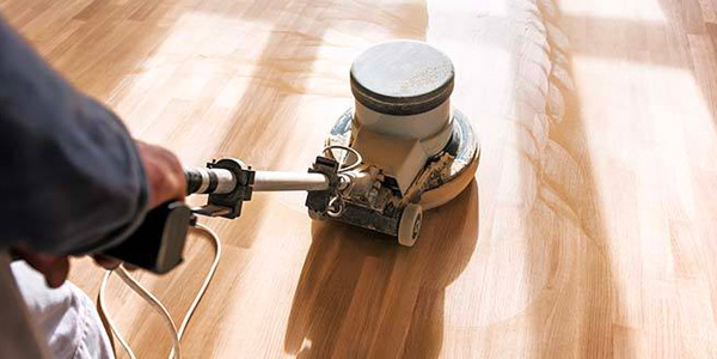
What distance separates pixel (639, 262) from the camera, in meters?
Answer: It's roughly 3.047m from the lens.
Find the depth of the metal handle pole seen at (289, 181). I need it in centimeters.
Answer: Maybe 251.0cm.
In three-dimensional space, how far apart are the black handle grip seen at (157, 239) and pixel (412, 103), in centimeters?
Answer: That's roughly 137.9cm.
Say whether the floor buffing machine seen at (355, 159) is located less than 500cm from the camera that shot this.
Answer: Yep
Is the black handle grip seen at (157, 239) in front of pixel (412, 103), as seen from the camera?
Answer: Yep
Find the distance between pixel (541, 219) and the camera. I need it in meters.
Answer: Looks like 3.198m.
